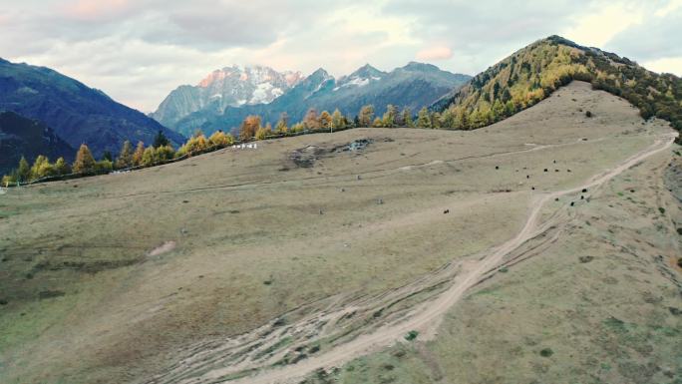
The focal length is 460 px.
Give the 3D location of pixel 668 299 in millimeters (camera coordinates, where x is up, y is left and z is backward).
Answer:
(-10805, -32866, -45719)

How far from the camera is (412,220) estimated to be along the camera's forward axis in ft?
235

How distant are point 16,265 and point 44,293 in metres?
7.14

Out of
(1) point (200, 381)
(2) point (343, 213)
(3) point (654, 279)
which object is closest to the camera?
(1) point (200, 381)

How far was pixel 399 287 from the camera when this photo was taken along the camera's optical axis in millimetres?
49812

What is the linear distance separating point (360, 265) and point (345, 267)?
1917 mm

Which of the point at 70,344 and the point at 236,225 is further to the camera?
the point at 236,225

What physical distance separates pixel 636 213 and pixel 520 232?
2000 cm

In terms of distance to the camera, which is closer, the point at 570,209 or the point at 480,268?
the point at 480,268

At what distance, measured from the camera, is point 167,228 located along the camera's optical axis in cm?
7006

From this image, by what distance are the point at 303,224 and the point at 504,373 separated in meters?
43.6

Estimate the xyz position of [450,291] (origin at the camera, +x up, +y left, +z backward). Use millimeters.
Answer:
(-10545, -11547, -48188)

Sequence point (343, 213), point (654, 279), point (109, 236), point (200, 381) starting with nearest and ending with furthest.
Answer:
point (200, 381)
point (654, 279)
point (109, 236)
point (343, 213)

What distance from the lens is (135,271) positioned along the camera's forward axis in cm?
5791

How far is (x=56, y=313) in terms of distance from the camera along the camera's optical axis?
1906 inches

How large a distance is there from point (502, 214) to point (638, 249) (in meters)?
18.6

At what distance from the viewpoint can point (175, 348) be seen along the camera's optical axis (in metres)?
40.7

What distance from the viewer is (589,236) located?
58719 mm

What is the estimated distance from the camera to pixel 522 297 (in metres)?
46.2

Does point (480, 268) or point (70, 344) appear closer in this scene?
point (70, 344)

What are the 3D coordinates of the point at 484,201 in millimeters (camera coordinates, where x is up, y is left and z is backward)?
(-1726, -24769, -78875)

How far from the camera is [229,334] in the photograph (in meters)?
42.6

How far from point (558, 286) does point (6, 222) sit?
248 feet
